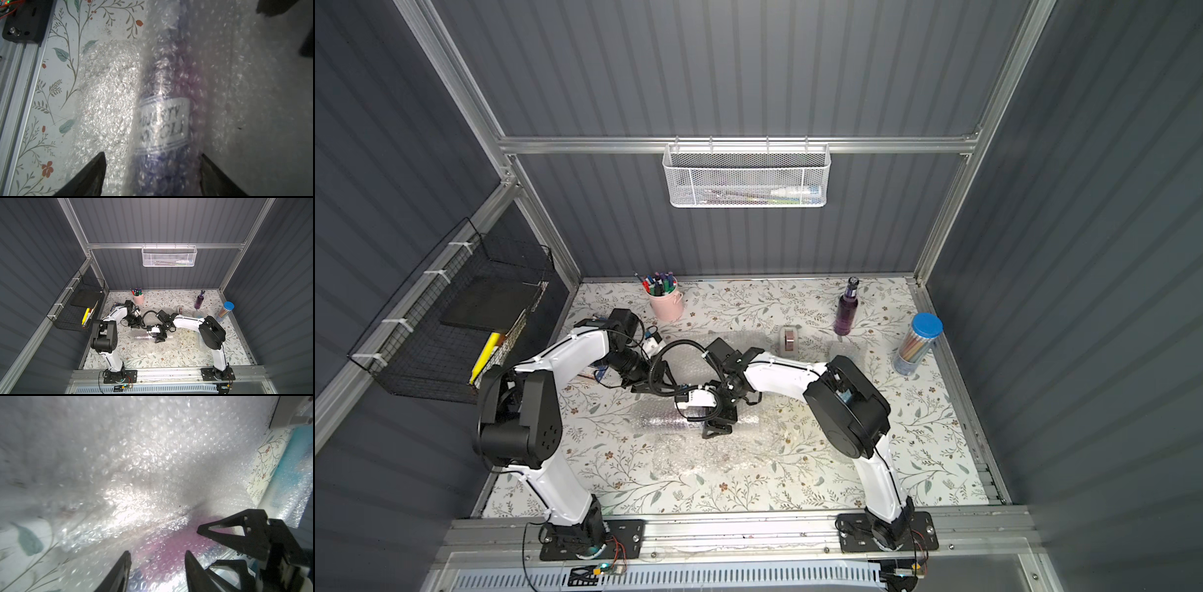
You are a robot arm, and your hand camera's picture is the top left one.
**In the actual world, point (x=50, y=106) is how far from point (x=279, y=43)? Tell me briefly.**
Somewhere around 11.5 inches.

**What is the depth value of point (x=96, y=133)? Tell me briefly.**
5.4 inches.

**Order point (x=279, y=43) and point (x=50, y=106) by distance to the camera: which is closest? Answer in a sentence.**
Point (x=279, y=43) is the nearer one.

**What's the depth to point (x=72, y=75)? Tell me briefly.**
Roughly 6.1 inches from the viewpoint.

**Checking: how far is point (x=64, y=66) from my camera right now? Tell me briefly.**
Around 6.3 inches.

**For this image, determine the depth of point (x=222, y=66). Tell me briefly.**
4.9 inches or so.

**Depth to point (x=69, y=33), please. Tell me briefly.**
6.6 inches, roughly.

